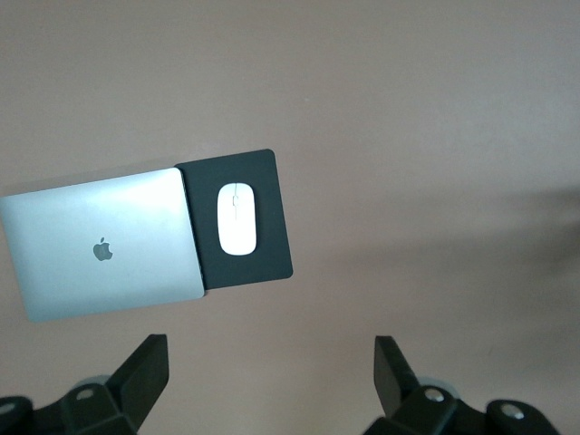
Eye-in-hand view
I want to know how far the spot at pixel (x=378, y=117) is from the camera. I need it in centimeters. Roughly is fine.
54
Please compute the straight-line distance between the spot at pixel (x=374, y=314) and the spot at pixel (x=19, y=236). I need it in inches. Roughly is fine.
23
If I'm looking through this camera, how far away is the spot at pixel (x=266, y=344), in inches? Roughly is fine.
23
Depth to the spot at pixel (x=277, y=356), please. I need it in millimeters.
586
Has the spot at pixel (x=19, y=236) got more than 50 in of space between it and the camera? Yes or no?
no
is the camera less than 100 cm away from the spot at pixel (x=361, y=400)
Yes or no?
yes
